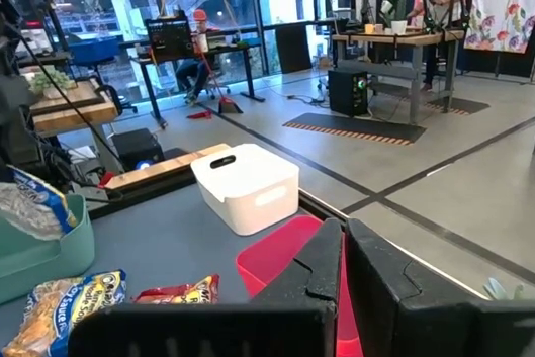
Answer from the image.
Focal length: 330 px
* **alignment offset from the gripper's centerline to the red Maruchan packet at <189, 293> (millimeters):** 165 left, then 214 down
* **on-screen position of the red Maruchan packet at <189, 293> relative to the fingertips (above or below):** below
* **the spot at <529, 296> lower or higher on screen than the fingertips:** lower
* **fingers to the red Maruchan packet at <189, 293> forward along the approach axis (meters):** 0.23
